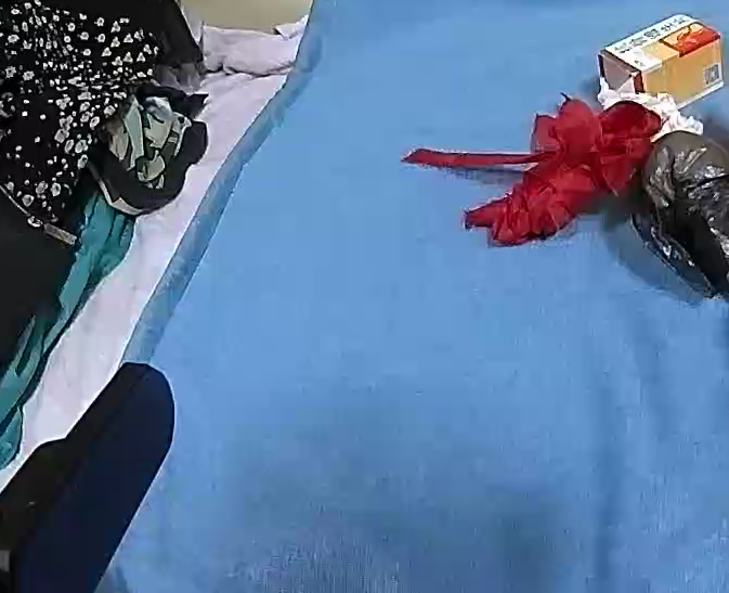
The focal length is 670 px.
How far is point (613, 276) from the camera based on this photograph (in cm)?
34.5

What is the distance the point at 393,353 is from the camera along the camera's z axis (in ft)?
1.19

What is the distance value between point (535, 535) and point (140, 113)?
493mm

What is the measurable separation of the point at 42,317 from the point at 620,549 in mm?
404

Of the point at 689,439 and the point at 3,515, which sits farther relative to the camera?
the point at 689,439

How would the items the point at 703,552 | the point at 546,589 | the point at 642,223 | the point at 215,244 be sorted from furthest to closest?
the point at 215,244 → the point at 642,223 → the point at 546,589 → the point at 703,552

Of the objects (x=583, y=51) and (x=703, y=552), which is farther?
(x=583, y=51)

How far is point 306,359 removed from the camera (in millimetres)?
382

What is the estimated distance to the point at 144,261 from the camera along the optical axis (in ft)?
1.65

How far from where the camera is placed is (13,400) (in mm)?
425

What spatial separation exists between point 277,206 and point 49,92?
8.47 inches

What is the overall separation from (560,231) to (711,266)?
0.10m

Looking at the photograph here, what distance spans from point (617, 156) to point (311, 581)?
269 mm

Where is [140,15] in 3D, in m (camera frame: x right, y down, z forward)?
(-0.262, -0.303, 0.675)

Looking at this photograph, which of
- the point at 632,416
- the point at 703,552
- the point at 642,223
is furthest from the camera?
the point at 642,223

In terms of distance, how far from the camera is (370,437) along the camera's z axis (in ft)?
1.09

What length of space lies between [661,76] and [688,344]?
0.680 ft

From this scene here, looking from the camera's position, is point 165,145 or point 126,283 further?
point 165,145

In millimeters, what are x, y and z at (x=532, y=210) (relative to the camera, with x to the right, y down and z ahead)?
(94, -47, 362)

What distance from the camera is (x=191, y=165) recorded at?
575 millimetres

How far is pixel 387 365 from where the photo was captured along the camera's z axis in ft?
1.18

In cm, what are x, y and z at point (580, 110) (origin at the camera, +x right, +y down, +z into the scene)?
(12.6, -10.8, 36.5)

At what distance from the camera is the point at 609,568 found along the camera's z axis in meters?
0.25
